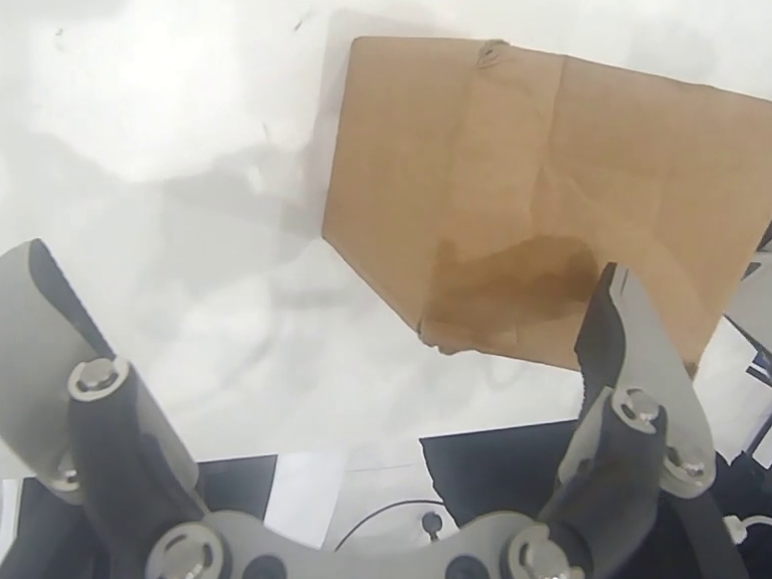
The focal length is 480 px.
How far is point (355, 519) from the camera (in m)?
1.399
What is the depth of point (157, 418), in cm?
8.1
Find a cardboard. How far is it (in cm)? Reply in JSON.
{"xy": [493, 174], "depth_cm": 11.2}
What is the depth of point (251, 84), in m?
0.165
